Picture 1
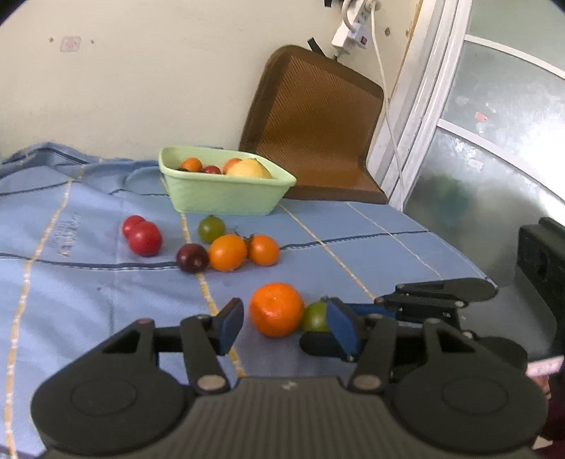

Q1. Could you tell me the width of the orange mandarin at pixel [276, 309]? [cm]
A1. 3.8

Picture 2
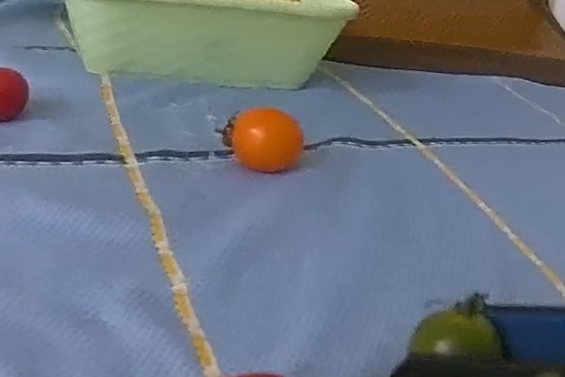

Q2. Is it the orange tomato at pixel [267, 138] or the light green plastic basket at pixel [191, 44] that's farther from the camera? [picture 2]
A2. light green plastic basket

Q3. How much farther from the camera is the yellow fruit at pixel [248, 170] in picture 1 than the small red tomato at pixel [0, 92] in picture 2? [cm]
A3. 4.2

